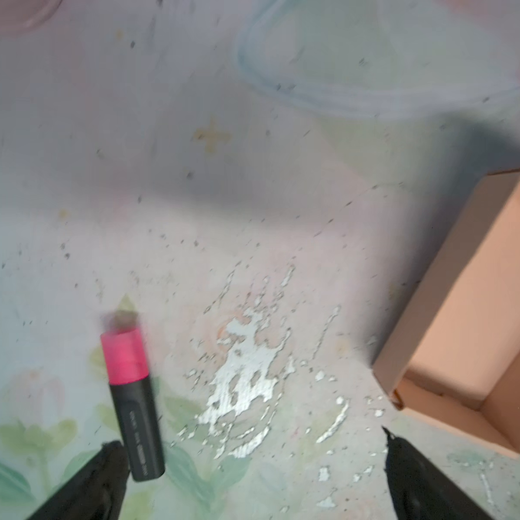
Operator: Camera's-eye view: which sideways move, right or left, would risk hitting the highlighter at pixel (130, 395)?
Robot: left
Operator: If you had to nudge the highlighter at pixel (130, 395) into the gripper's reach, which direction, right or left, in the camera frame would you nudge it?
Robot: right
Operator: Which side edge of the image is the tray at pixel (516, 310) not close to, right or left?
Robot: left
